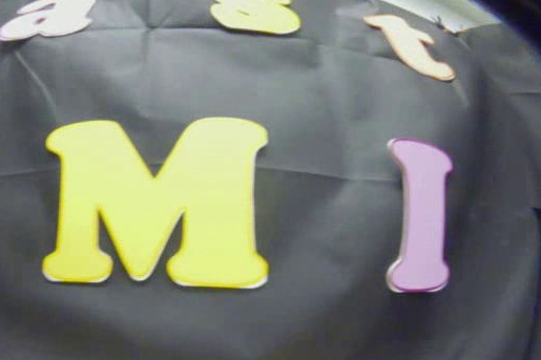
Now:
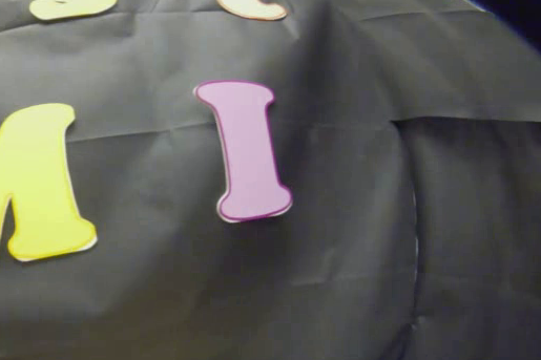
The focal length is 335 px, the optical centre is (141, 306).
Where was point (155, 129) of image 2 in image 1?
[343, 176]
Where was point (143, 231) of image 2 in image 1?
[314, 282]
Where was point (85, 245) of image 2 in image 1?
[253, 283]
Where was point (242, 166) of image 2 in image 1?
[417, 235]
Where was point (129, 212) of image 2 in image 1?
[304, 259]
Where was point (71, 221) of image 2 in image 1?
[245, 255]
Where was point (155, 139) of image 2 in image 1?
[342, 186]
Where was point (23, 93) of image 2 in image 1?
[208, 101]
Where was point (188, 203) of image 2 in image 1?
[363, 263]
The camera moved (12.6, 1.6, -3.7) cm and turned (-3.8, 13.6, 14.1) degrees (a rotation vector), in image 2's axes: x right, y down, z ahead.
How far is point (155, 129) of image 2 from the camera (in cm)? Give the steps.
In image 1: (343, 176)
Lens distortion: too large to triangulate
Depth by eye ≈ 52.1 cm
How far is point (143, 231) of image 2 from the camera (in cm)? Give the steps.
In image 1: (314, 282)
Lens distortion: too large to triangulate
Depth by eye ≈ 54.4 cm
